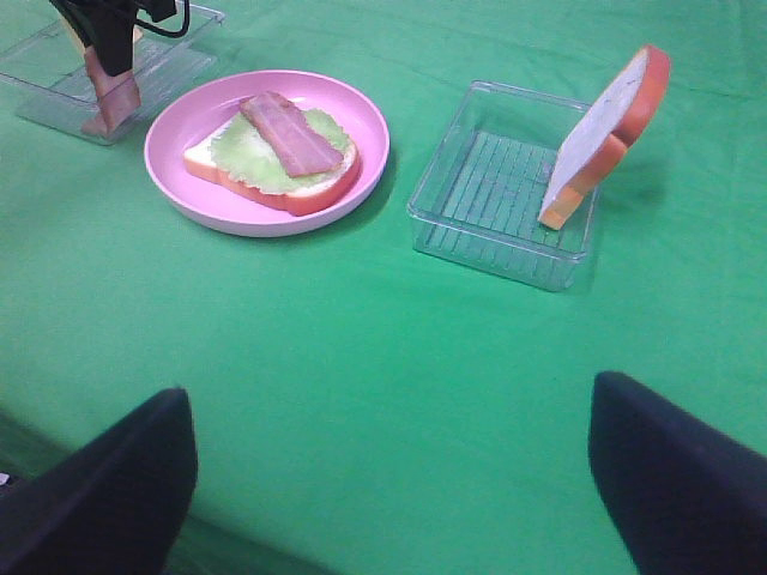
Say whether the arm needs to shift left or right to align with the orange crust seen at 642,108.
Right
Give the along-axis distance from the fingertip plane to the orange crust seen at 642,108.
12.4 in
